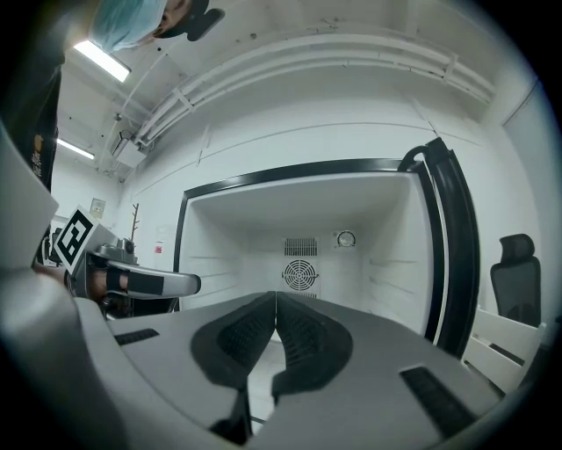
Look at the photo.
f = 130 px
Input: How much jaw opening does the round fan grille require? Use a full sentence.
Output: To grasp the round fan grille, the gripper must open about 8.0 centimeters.
